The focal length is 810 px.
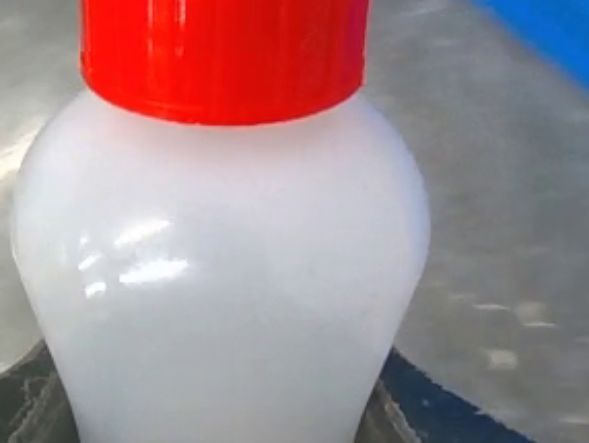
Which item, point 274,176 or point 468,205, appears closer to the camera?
point 274,176

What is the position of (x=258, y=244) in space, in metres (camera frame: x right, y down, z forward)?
(-0.004, 0.002, 0.086)

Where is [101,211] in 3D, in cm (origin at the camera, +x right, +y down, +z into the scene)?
(-2.1, -0.1, 8.8)

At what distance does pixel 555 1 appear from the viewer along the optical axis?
0.32 meters

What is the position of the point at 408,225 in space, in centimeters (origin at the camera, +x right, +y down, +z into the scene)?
(1.3, 0.0, 9.6)

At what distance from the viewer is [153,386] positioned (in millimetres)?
90

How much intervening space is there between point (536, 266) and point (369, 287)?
29.1 centimetres

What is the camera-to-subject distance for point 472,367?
0.36 metres

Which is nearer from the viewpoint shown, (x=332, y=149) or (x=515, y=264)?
(x=332, y=149)

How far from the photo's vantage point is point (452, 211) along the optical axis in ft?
1.21

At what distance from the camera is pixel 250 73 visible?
0.08 meters

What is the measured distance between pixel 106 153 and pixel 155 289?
0.053 feet

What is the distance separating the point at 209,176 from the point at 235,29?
0.02m

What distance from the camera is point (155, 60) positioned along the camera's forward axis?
3.18 inches

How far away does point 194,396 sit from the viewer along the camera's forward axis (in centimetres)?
9.0

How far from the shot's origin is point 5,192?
378 millimetres

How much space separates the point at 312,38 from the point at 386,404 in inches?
1.67

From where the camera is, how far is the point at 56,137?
9.4 cm

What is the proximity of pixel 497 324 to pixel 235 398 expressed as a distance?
0.957ft

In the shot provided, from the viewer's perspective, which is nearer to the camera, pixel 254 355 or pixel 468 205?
pixel 254 355

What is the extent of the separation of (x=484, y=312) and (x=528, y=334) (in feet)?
0.07
